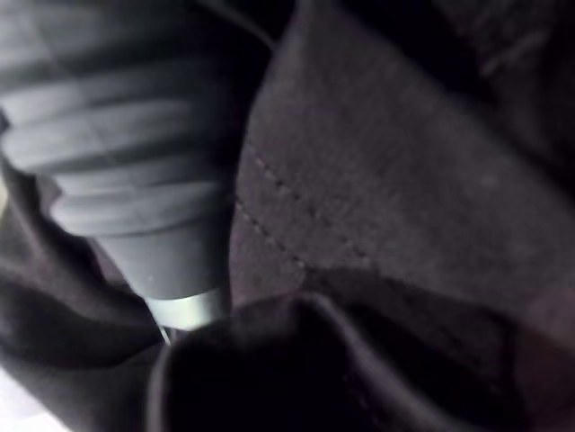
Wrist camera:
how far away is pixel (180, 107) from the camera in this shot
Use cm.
4.7
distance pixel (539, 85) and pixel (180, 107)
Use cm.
9.0
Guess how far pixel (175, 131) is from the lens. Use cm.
4.8
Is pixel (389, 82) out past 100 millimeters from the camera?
no
